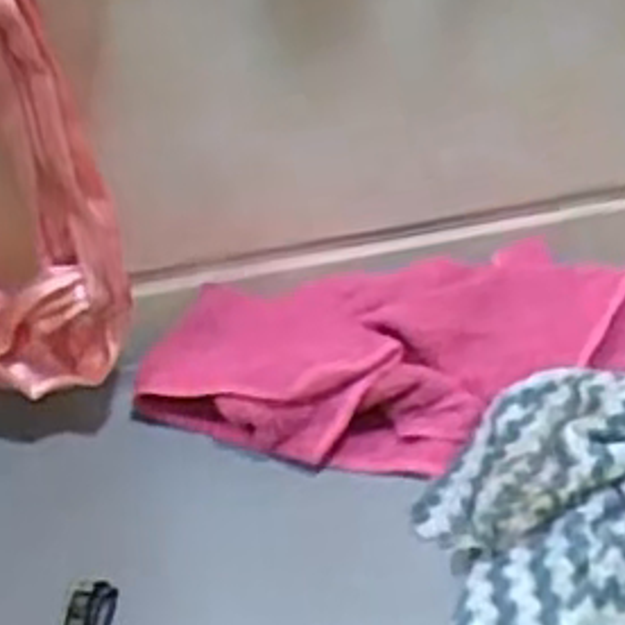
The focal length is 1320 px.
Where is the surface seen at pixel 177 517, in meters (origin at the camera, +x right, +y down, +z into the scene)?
(-0.054, 0.081, 0.536)

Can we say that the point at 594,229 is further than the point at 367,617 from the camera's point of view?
Yes

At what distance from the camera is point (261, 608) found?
499 millimetres

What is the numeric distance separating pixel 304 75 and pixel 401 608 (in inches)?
8.02

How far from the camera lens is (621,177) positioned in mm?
583

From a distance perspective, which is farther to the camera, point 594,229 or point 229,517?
point 594,229

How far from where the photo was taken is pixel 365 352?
0.521m

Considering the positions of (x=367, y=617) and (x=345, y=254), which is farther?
(x=345, y=254)

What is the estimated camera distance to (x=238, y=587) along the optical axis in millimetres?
507

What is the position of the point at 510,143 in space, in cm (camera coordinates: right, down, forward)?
(8.5, -7.2, 56.0)

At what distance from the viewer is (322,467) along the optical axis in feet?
1.764

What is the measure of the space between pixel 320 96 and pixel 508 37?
7.9 cm

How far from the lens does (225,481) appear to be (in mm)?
546

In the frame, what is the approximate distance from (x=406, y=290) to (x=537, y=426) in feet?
0.272

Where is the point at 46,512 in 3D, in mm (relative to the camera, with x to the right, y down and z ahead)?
(-107, 80, 543)

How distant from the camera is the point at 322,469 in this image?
0.537m

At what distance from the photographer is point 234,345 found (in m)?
0.550

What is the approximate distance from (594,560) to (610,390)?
0.065 meters

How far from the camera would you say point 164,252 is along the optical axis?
567mm

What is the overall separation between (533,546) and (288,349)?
123 millimetres

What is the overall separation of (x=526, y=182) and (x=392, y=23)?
113mm
